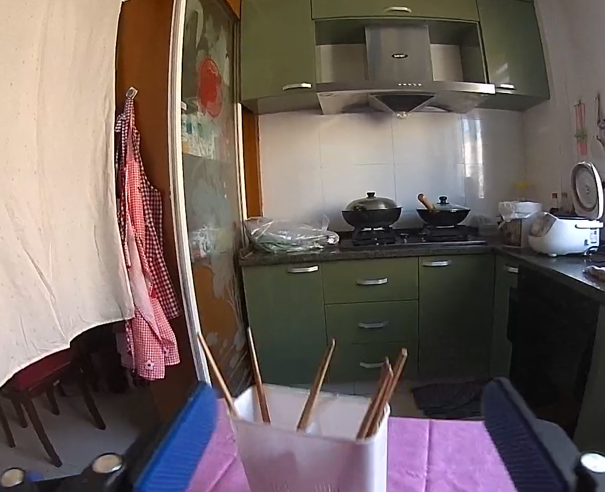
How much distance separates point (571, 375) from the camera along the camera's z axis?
923mm

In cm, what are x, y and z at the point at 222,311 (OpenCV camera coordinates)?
(-36.3, 28.4, 163.2)

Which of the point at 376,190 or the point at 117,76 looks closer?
the point at 117,76

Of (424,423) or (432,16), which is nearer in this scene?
(424,423)

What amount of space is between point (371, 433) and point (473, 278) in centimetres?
165.5

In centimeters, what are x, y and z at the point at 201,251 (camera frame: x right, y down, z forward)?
(-40.8, 1.5, 147.5)

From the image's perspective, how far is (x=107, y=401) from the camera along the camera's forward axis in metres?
1.938

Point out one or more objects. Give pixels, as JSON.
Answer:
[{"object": "white cloth", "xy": [20, 155]}]

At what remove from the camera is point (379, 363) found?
72.87 inches

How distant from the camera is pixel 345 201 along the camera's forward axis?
2284 millimetres

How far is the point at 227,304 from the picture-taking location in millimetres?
1712

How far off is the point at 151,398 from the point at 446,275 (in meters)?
1.798

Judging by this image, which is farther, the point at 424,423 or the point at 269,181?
the point at 269,181

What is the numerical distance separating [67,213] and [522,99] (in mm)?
2292

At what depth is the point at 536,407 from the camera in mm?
1161

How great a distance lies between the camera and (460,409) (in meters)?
1.591

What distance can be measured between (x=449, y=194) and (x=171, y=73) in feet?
5.697

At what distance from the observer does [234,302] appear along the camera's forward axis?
5.953 feet
